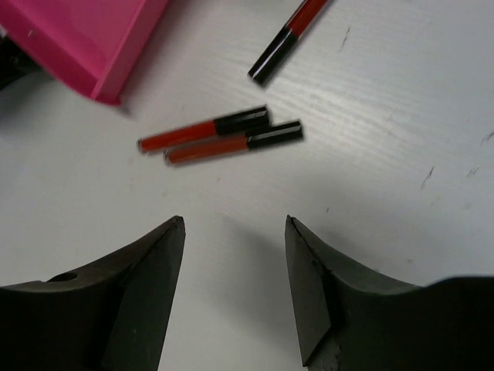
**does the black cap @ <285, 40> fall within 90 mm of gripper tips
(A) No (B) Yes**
A

